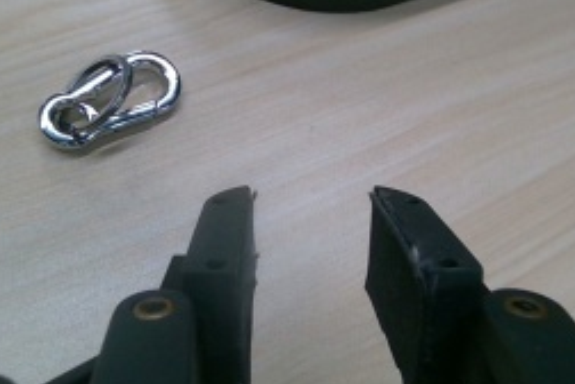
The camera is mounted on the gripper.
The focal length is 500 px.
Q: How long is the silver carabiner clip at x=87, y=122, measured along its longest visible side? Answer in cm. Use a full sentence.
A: The true length of the silver carabiner clip at x=87, y=122, not its pixel size, is 4.7 cm.
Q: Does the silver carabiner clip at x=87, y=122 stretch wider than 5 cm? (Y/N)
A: N
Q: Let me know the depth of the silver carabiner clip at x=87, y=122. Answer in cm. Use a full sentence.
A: The silver carabiner clip at x=87, y=122 appears at a camera distance of 15.9 cm.
